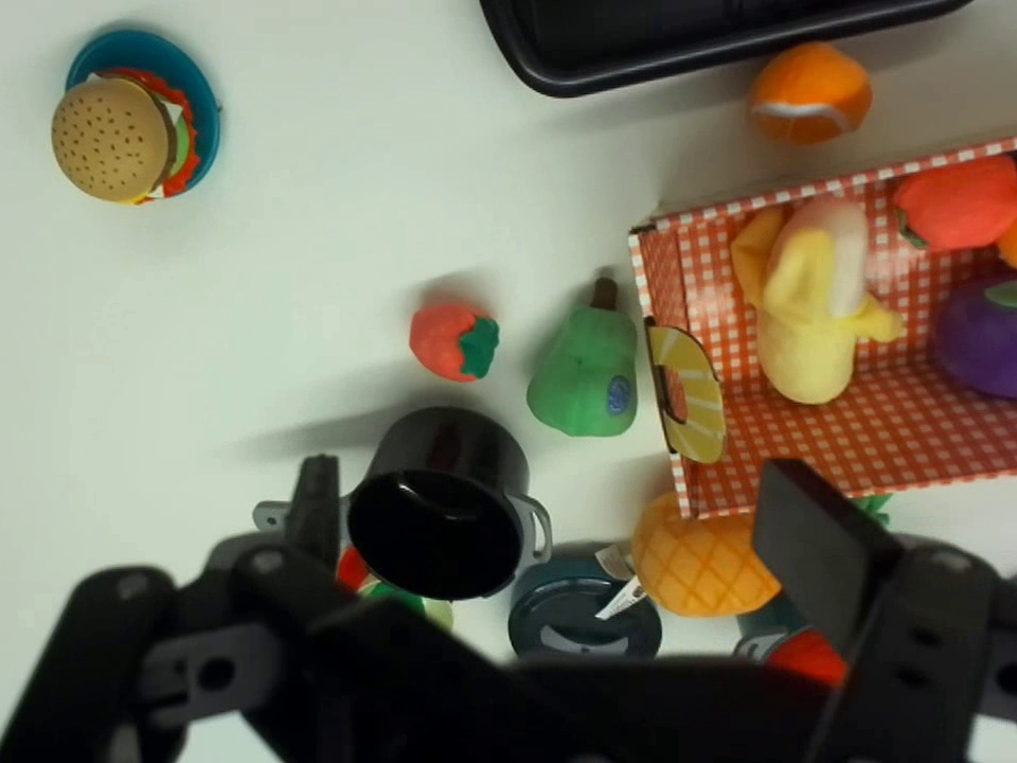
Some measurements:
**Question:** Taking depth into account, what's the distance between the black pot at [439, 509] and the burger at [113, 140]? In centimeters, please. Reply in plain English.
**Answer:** From the black pot at [439, 509] to the burger at [113, 140] it is 34 centimeters.

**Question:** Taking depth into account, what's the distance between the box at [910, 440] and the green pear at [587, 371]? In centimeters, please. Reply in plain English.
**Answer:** From the box at [910, 440] to the green pear at [587, 371] it is 18 centimeters.

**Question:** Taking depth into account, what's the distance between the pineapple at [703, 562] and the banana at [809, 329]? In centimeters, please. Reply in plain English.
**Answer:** From the pineapple at [703, 562] to the banana at [809, 329] it is 16 centimeters.

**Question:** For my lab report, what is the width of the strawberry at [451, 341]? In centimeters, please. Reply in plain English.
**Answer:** A grasp on the strawberry at [451, 341] requires a jaw opening of about 6 centimeters.

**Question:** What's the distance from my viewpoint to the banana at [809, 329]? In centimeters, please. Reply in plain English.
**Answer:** In camera coordinates, the banana at [809, 329] has a depth of 42 centimeters.

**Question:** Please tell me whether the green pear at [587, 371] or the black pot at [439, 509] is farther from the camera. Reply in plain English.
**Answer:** Comparing how far the green pear at [587, 371] and the black pot at [439, 509] are from the camera, the farther is the black pot.

